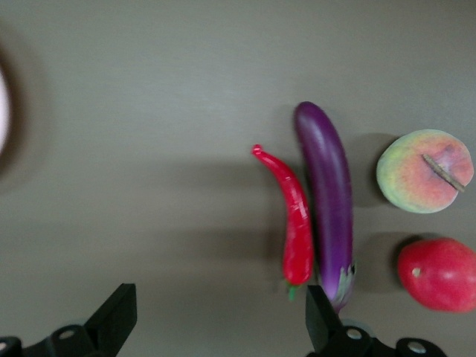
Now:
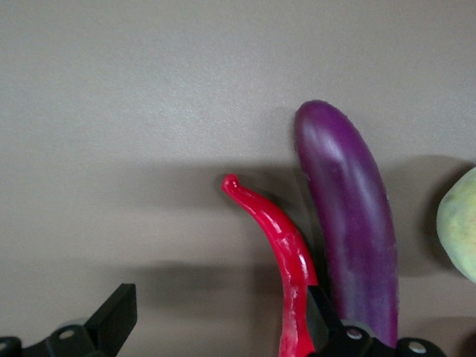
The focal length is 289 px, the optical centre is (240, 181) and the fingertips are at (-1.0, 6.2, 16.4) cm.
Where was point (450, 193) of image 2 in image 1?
[383, 155]
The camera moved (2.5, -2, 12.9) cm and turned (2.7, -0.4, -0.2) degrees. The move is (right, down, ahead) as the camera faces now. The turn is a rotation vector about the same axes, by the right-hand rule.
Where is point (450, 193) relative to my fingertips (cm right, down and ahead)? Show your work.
Match in image 1: (383, 155)
Lens distortion: small
Corrected for the turn = (383, 155) rotated by (-2.7, 0.4, 0.2) degrees = (385, 169)
Parallax in x = 385 - 450 = -65 px
Pixels from centre = 385 - 240 = 145 px
Depth = (focal length * move right - pixels from centre * move ahead) / parallax = (289 * 2.5 - 145 * 12.9) / (-65) = (722.5 - 1870.5) / (-65) = -1148 / (-65) = 17.7 cm
Right of the camera = (x - centre x) * depth / focal length = (450 - 240) * 17.7 / 289 = 12.9 cm
Down from the camera = (y - centre y) * depth / focal length = (193 - 181) * 17.7 / 289 = 0.7 cm
From the fingertips = (right, down, depth) - fingertips = (12.9, 0.7, 17.7) - (-1.0, 6.2, 16.4) = (13.9, -5.5, 1.3) cm
Between the fingers? no
